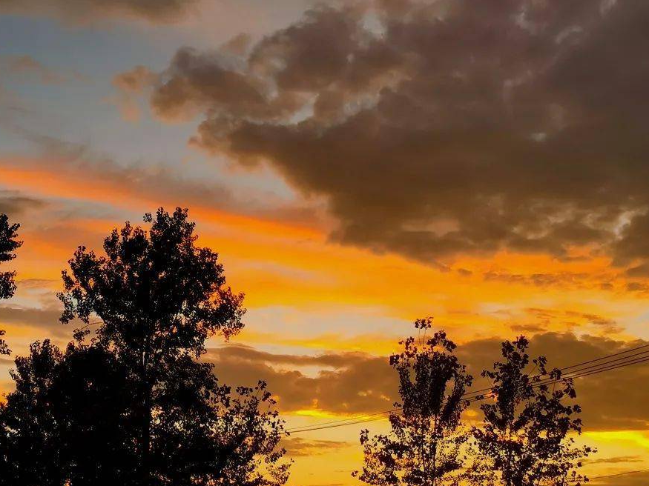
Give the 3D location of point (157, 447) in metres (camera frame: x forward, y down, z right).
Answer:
(43.71, 11.15, -9.07)

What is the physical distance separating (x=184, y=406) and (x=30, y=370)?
23.8 meters

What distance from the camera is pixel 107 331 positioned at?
44757mm

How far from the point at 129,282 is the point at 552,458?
26.4 metres

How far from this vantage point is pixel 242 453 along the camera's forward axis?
60.8 m

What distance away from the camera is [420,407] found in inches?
2040

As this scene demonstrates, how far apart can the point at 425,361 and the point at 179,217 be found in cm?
1893

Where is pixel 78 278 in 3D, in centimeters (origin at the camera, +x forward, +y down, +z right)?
(4544, 205, -1395)

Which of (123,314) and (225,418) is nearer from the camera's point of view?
(123,314)

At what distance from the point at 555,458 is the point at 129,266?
26997mm

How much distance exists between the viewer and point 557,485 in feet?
155

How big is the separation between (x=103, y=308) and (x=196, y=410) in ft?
25.2

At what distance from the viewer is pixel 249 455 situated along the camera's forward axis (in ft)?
203

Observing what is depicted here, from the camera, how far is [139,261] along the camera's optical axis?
149 feet

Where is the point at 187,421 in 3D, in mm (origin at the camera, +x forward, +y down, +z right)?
(44288, 9858, -7553)

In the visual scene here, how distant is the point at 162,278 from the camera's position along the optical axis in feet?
148

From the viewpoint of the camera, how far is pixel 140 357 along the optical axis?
1735 inches

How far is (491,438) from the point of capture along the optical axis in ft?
159

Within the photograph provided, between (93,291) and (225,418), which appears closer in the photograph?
(93,291)

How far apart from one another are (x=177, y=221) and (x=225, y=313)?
5997 millimetres

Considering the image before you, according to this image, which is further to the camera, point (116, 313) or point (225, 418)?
point (225, 418)
